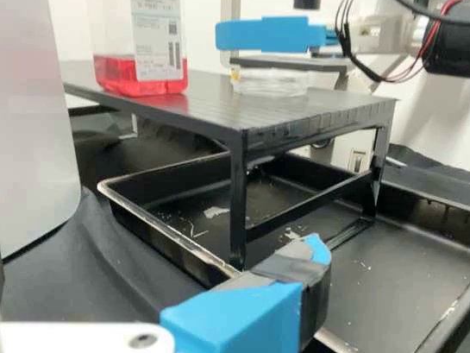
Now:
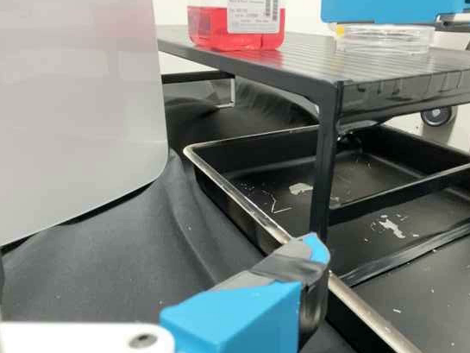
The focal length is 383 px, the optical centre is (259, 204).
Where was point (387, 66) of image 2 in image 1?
[277, 111]
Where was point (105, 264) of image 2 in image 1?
[34, 308]
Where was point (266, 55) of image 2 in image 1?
[172, 100]
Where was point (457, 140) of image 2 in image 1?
[337, 159]
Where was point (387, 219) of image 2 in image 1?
[291, 231]
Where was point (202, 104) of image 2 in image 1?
[104, 136]
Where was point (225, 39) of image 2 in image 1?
[134, 86]
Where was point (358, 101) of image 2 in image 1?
[259, 142]
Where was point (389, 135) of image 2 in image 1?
[285, 159]
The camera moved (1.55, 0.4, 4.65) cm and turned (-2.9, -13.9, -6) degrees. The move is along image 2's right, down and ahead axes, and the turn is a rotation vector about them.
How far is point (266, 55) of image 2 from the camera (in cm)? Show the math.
In image 1: (172, 100)
Lens distortion: small
Corrected for the turn = (172, 100) rotated by (2.9, 13.9, 6) degrees = (278, 78)
Disparity in y = 78 - 55 = 23 px
Pixels from centre = 78 - 204 = -126 px
Depth = (focal length * move down - pixels from centre * move ahead) / disparity = (383 * 0.4 - (-126) * 4.65) / 23 = (153.2 - (-585.9)) / 23 = 739.1 / 23 = 32.1 cm
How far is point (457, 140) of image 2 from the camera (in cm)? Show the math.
In image 1: (337, 159)
Lens distortion: small
Corrected for the turn = (337, 159) rotated by (2.9, 13.9, 6) degrees = (448, 149)
Disparity in x = 448 - 457 = -9 px, too small to triangulate
Depth ~ 53.3 cm
